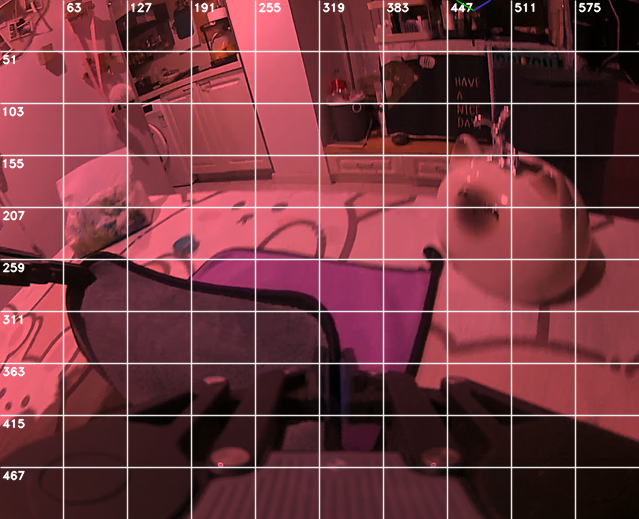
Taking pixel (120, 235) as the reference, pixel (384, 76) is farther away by 1208 mm.
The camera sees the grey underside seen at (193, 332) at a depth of 196 mm.
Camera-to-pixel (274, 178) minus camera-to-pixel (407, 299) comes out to 2193 mm.
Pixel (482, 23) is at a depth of 1402 mm.
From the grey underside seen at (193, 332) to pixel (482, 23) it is 1980 mm.
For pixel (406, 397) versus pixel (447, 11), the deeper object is pixel (447, 11).
